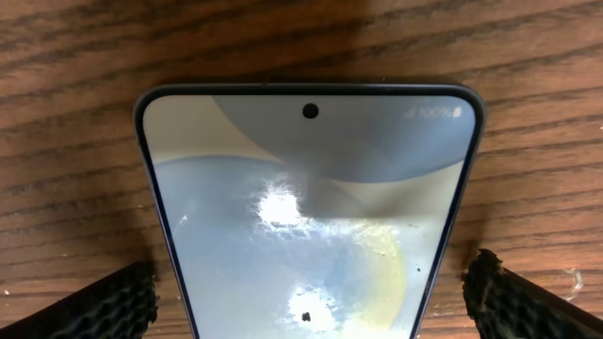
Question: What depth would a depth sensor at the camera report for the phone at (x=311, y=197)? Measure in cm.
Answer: In camera coordinates, the phone at (x=311, y=197) has a depth of 7.6 centimetres.

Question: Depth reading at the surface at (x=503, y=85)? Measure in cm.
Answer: As far as I can tell, the surface at (x=503, y=85) is 7.1 centimetres from the camera.

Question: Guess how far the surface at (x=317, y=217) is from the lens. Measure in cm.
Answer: Measured from the camera, the surface at (x=317, y=217) is 7.9 centimetres away.

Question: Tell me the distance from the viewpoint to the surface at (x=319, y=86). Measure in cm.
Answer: From the viewpoint of this photo, the surface at (x=319, y=86) is 6.4 centimetres away.

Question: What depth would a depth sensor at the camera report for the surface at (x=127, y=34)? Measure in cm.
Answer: The camera sees the surface at (x=127, y=34) at a depth of 6.4 centimetres.

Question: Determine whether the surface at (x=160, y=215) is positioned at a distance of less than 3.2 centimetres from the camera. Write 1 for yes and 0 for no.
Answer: 0

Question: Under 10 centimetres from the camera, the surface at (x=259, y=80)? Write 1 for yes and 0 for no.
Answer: 1

